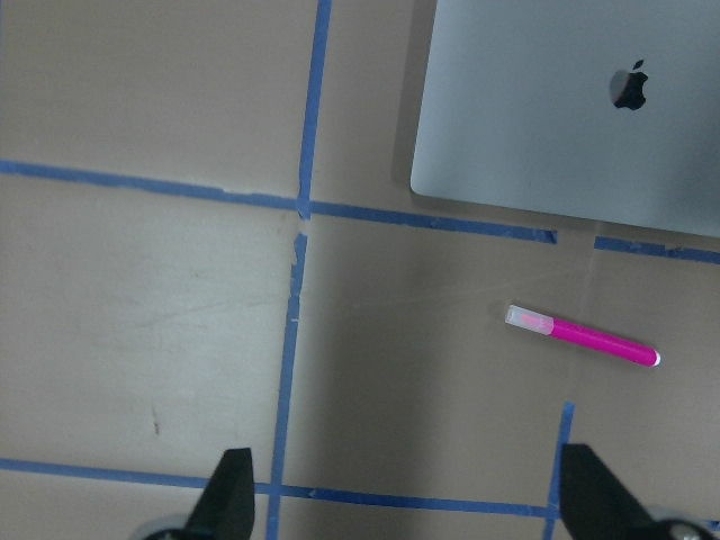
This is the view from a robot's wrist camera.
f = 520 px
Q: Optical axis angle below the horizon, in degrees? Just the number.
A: 81
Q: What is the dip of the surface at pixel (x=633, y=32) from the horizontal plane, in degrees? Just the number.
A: 1
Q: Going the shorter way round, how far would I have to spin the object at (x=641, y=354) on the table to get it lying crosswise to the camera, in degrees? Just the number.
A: 17
